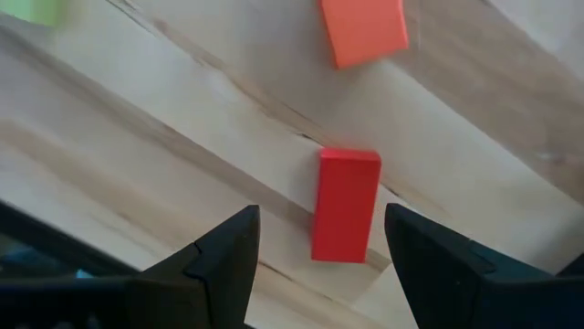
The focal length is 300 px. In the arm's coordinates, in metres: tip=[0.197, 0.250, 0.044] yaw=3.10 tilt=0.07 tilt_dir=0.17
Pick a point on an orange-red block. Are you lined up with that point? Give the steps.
Orange-red block: pixel (349, 165)
Where the gripper would land: (325, 173)
Offset right in the picture ≈ 0.012 m
Offset up in the picture ≈ 0.004 m
Picture right, in the arm's axes = (cos(yaw), sin(yaw)) = (cos(3.10), sin(3.10)) = (-0.999, 0.042)
Picture up, in the arm's axes = (-sin(yaw), cos(yaw)) = (-0.042, -0.999)
Move = offset right × picture right + offset up × picture up = 0.012 × (-0.999, 0.042) + 0.004 × (-0.042, -0.999) = (-0.012, -0.003) m
New position = tip + move = (0.197, 0.250) + (-0.012, -0.003) = (0.185, 0.247) m
Distance to move = √((-0.012)² + (-0.003)²) = 0.012 m
Lined up (within 0.02 m)? 0.012 < 0.02, so yes
